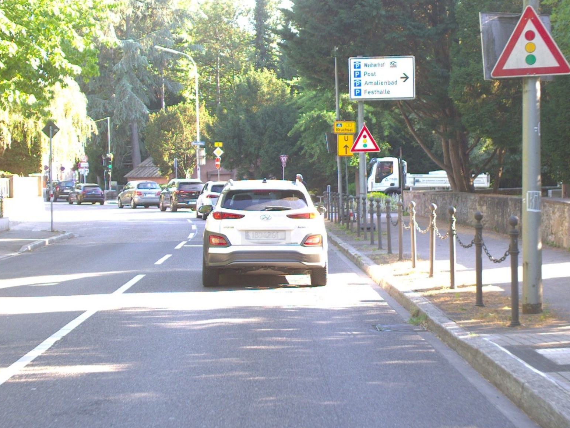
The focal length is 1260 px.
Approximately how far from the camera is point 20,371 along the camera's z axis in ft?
32.9

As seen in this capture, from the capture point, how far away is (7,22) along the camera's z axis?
30.8 meters

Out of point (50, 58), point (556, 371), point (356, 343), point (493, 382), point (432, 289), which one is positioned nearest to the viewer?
point (556, 371)

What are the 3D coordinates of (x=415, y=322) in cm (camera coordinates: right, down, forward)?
(142, 118, 1379)

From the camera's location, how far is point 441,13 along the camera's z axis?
141 ft

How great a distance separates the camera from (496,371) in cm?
980

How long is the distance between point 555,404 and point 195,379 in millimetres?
2913

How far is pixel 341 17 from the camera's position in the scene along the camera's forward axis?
41.2 meters

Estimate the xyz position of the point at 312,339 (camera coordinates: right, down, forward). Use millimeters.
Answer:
(268, 1209, 12268)

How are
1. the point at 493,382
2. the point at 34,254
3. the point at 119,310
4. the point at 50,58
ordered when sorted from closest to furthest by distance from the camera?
the point at 493,382 < the point at 119,310 < the point at 34,254 < the point at 50,58

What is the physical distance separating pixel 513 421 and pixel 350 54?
3407 cm

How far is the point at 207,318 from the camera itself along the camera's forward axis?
45.6 feet

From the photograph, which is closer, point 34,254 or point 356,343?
point 356,343

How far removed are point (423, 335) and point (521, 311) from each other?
151 centimetres

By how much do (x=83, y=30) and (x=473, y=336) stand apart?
2337 cm

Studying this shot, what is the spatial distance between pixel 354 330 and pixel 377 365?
2.66 m

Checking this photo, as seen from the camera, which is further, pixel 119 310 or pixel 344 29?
pixel 344 29

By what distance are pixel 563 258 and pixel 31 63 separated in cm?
1855

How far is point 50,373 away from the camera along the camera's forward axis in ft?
32.5

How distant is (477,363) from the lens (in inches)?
417

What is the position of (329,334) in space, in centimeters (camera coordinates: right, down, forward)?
(44, 119, 1256)

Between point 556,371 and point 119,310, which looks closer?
point 556,371

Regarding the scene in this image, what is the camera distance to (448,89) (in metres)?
42.4
